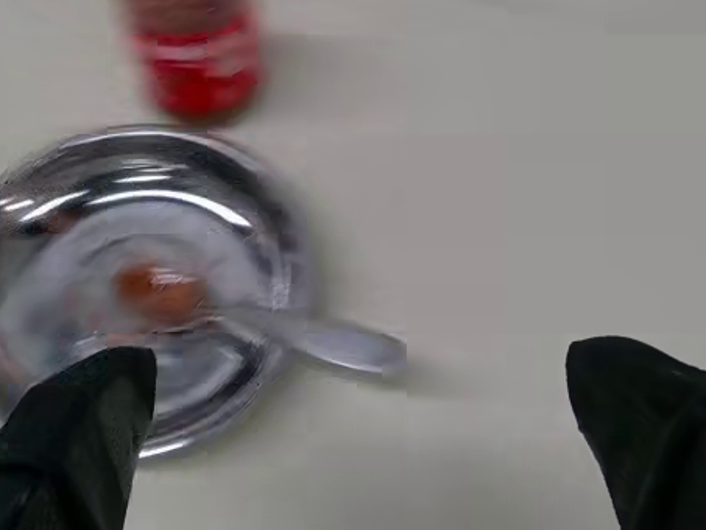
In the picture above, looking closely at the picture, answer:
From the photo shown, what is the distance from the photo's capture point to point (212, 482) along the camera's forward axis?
0.674 ft

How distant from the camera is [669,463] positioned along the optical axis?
0.237 ft

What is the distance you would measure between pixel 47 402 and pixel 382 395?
166 millimetres

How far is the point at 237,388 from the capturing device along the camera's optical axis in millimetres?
213

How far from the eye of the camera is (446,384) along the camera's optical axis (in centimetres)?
22.8

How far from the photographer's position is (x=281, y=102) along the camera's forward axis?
0.303m

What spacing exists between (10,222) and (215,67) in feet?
0.357

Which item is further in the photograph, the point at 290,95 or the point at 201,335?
the point at 290,95

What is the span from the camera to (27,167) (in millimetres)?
254

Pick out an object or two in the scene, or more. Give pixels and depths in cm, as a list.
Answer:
- spoon [275,331]: 22.3 cm

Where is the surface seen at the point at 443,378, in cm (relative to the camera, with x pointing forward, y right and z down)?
(23.0, 3.3, 4.2)

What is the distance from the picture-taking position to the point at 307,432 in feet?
0.716

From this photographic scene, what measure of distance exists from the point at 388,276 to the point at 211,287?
0.073 metres

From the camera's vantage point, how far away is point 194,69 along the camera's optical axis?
0.866 feet

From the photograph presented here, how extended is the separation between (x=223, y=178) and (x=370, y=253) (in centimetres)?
7.0

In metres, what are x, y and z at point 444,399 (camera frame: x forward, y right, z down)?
(0.224, 0.033, 0.049)

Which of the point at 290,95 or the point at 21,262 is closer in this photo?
the point at 21,262
